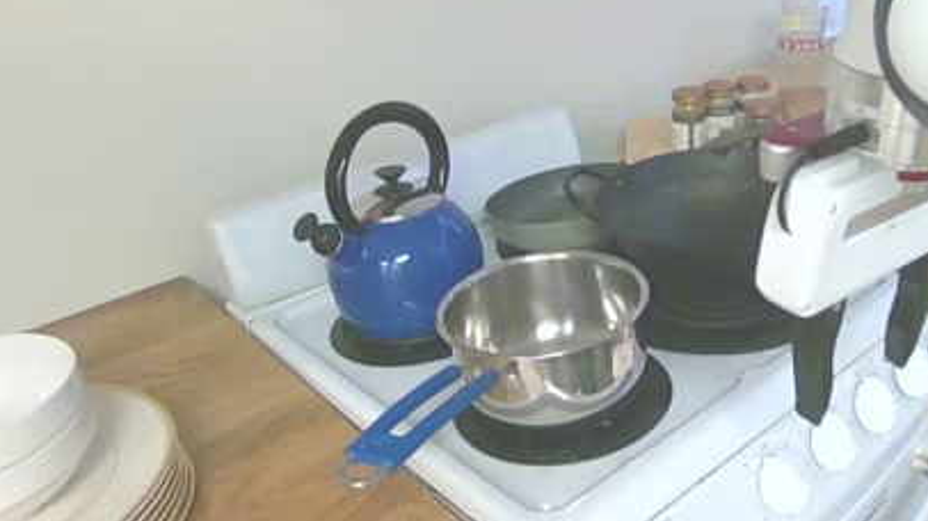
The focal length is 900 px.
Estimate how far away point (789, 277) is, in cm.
48.4
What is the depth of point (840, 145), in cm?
48.1
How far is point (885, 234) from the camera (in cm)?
51.7
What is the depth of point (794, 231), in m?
0.478
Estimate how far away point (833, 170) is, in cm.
47.8
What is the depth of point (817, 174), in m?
0.475
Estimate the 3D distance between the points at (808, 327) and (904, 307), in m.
0.100
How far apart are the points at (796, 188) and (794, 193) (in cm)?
0.3
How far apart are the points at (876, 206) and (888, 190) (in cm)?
1.1
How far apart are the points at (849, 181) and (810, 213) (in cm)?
2.8
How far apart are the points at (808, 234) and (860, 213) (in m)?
0.045
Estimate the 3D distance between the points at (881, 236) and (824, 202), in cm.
6.9
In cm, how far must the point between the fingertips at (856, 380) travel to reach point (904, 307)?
5.9
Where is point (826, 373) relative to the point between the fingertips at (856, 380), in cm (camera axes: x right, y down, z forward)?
-3.4, -1.5, -5.2
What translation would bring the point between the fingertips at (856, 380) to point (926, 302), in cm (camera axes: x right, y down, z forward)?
4.8, -5.1, 0.1
